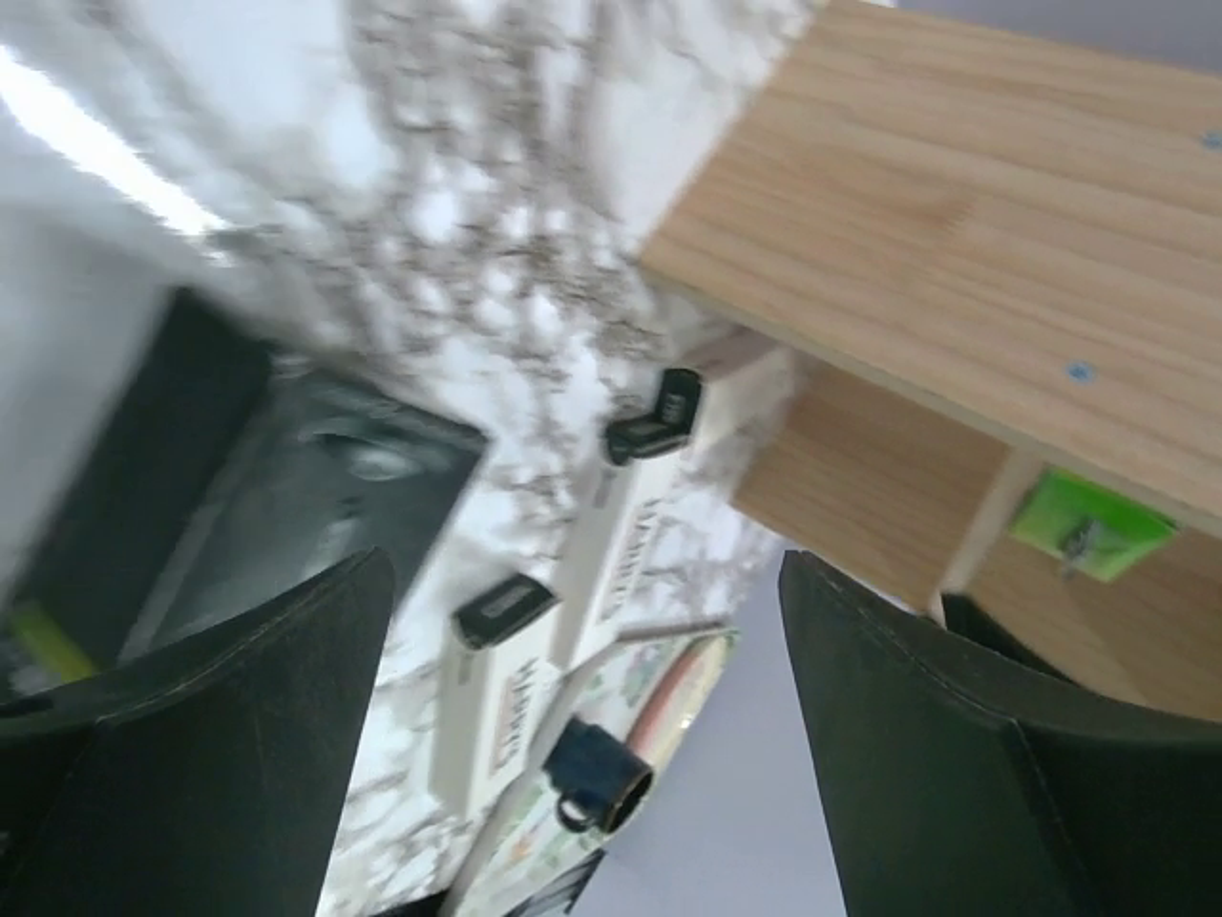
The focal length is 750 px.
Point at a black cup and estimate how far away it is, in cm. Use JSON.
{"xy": [600, 782], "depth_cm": 58.4}
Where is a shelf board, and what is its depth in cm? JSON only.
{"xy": [961, 211], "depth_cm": 34.5}
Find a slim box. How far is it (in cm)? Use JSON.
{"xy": [499, 639], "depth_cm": 40.0}
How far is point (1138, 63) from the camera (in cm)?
34.8
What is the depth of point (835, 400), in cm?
73.6
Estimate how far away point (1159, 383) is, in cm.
29.4
